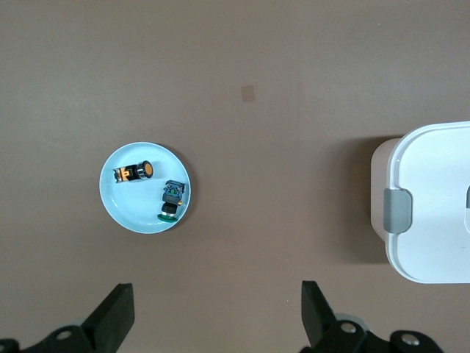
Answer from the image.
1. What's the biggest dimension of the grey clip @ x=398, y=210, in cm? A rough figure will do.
about 6 cm
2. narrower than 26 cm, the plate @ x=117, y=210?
yes
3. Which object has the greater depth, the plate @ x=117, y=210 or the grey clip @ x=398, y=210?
the plate
